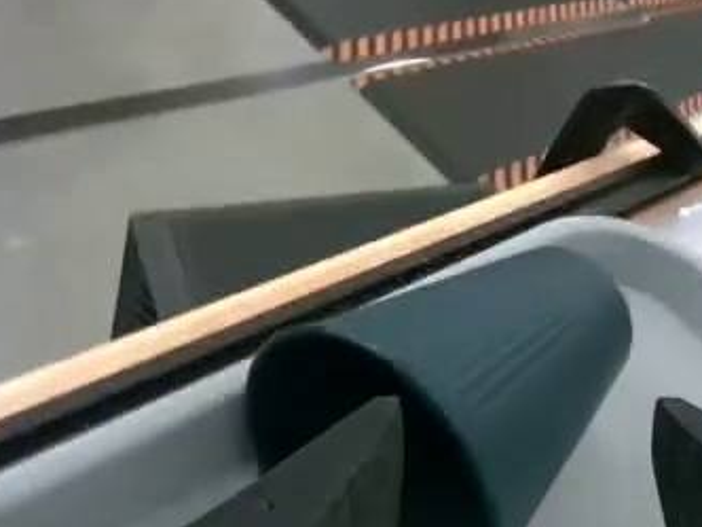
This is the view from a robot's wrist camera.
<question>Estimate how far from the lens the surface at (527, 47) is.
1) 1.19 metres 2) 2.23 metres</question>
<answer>2)</answer>
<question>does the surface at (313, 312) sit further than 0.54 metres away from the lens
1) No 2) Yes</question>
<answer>1)</answer>
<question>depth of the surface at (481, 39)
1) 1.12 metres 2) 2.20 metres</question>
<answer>2)</answer>
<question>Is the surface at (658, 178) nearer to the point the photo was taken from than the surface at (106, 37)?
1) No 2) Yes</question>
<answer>2)</answer>
